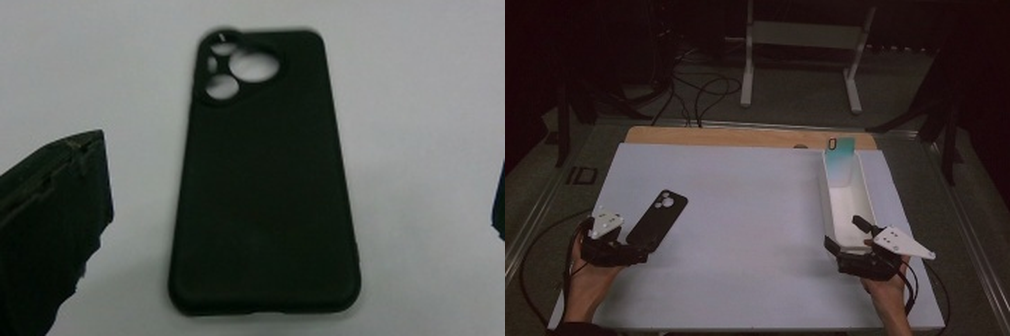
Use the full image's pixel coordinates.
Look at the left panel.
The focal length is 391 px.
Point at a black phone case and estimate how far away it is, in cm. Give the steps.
Pixel: (263, 179)
Edge pixels: (182, 172), (343, 172)
Size in pixels = 343 − 182 = 161 px
Real size ≈ 7.6 cm
Distance from the camera = focal length × real size ÷ size in pixels = 391 × 7.6 ÷ 161 = 18.5 cm
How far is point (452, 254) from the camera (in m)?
0.16
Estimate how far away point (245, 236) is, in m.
0.16
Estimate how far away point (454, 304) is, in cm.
15.2
